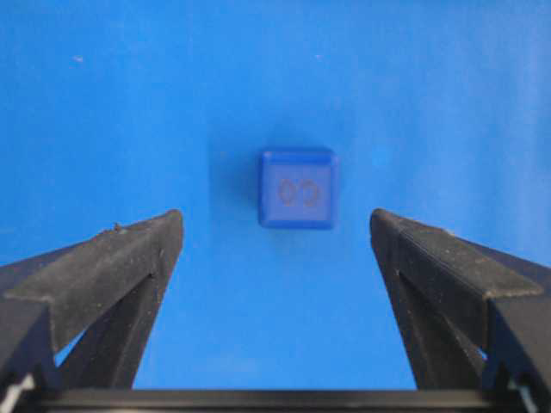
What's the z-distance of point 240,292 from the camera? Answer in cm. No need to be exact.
33 cm
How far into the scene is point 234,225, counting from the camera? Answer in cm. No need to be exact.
33 cm
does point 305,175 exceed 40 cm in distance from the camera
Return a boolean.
false
